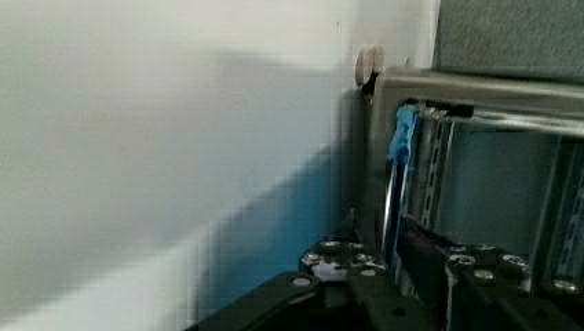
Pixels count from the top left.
> How far are the surface at (430, 248) and the surface at (382, 295) from each other?
A: 0.224 m
B: 0.116 m
C: 0.060 m
D: 0.433 m
C
> how much further back is the surface at (430, 248) compared to the surface at (401, 313)
A: 0.011 m
B: 0.064 m
C: 0.036 m
D: 0.020 m
B
> Check whether the distance from the camera to the surface at (261, 291) is below 0.04 m.
A: No
B: Yes
A
> I'd like the distance from the camera to the surface at (382, 295).
A: 0.310 m
B: 0.054 m
C: 0.097 m
D: 0.173 m
C
> How far is the surface at (486, 299) from where the picture was taken?
A: 0.056 m
B: 0.110 m
C: 0.214 m
D: 0.418 m
B
> camera to the surface at (369, 316) distance pls
A: 0.187 m
B: 0.039 m
C: 0.410 m
D: 0.085 m
D
> Is the surface at (338, 294) more than 0.05 m from where the picture was taken?
A: No
B: Yes
B
> Give me the direct distance from the surface at (486, 299) to the surface at (338, 294).
A: 0.027 m
B: 0.039 m
B
